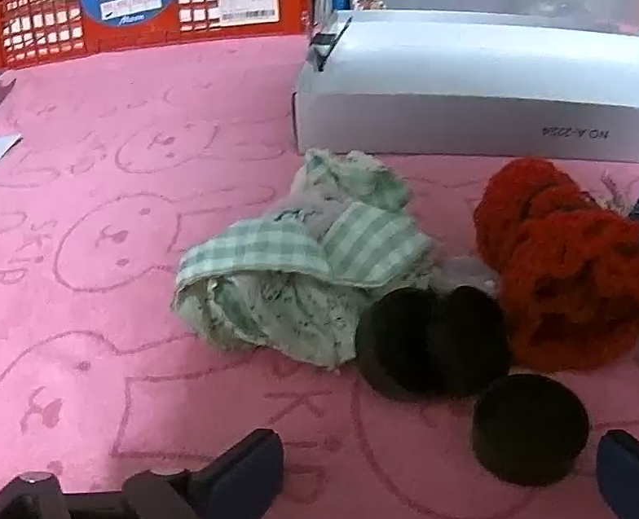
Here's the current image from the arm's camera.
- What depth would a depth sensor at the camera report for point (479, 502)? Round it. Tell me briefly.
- Approximately 15 centimeters.
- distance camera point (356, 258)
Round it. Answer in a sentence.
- That's 17 centimeters.
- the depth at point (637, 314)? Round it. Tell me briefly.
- Maybe 17 centimeters.
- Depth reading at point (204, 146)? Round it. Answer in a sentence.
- I'd estimate 35 centimeters.
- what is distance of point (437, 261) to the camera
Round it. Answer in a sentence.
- That's 18 centimeters.
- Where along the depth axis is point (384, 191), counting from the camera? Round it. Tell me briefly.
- Maybe 20 centimeters.
